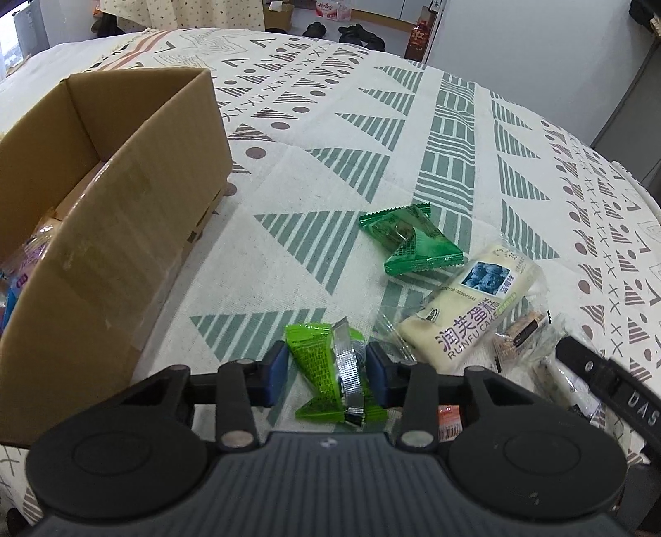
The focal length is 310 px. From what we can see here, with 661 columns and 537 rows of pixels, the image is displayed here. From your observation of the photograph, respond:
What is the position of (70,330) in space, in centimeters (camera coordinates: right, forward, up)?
(-9.8, 8.5, -2.1)

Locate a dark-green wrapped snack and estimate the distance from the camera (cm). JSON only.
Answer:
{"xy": [408, 245], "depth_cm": 17.7}

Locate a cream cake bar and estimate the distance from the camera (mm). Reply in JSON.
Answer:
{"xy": [467, 310], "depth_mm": 152}

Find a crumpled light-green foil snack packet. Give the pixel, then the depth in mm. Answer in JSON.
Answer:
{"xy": [330, 371], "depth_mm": 133}

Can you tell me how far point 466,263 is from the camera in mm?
199

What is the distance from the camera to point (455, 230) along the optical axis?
223 mm

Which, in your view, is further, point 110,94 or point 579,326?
point 579,326

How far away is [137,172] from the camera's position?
0.105 meters

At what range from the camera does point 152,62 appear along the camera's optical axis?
1.177 feet

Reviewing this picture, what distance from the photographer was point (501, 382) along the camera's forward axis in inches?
3.13

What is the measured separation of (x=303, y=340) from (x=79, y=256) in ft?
0.339

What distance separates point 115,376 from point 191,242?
94mm

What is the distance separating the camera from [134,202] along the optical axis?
10.9 cm

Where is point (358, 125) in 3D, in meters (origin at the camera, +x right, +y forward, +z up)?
(0.030, 0.281, 0.149)

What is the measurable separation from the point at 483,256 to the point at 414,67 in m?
0.365

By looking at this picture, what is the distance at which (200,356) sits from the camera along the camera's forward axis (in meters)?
0.155

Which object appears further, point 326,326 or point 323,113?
point 323,113

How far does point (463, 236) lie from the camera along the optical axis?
221mm

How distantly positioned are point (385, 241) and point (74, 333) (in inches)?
7.08

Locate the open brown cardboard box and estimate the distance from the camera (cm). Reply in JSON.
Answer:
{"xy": [111, 231], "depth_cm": 9.9}

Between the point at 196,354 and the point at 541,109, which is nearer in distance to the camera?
the point at 196,354
